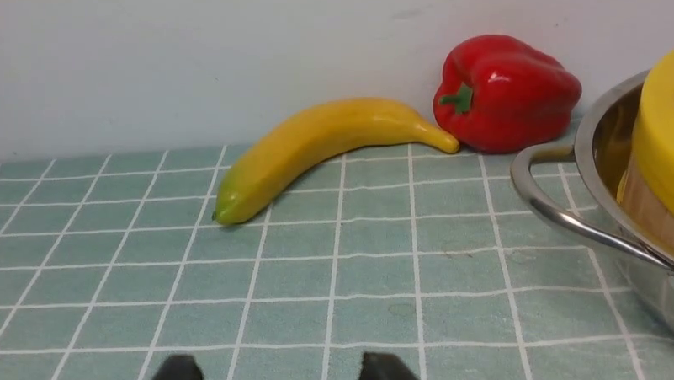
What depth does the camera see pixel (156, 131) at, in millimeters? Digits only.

581

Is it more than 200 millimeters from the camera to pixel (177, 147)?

Yes

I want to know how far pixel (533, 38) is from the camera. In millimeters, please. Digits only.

547

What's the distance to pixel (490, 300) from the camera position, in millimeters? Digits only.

408

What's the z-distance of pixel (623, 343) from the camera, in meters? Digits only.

0.375

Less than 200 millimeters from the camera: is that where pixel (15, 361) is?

No

